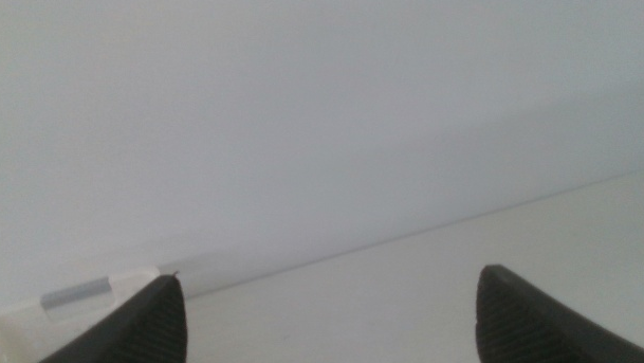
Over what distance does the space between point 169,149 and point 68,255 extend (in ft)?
0.629

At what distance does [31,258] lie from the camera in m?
0.586

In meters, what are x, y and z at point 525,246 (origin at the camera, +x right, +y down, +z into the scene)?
(0.298, 0.095, 0.712)

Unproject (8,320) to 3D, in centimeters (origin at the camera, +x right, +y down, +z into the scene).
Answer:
(-33.0, 14.6, 50.1)

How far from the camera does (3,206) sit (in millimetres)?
541

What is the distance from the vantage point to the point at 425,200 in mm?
737

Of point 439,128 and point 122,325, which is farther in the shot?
point 439,128

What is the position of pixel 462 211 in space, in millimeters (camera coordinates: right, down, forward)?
(225, 47, 772)

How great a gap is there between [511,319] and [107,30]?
19.55 inches

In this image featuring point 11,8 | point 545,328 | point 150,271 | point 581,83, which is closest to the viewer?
point 545,328

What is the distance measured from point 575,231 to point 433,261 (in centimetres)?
22.2

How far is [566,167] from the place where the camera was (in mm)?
791

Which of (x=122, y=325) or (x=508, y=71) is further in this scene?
(x=508, y=71)

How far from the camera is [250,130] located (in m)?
0.588

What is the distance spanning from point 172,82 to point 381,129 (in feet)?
0.894

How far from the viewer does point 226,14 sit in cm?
51.3

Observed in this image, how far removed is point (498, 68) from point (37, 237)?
0.623 meters

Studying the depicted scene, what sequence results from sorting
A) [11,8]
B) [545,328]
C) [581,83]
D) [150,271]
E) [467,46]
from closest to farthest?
[545,328] < [11,8] < [150,271] < [467,46] < [581,83]

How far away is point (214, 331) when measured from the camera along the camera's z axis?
0.638m

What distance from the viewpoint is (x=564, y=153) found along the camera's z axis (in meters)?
0.773

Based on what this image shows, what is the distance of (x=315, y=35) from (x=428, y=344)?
39.5 centimetres

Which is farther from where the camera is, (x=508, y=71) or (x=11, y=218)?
(x=508, y=71)

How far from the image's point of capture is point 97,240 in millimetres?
602
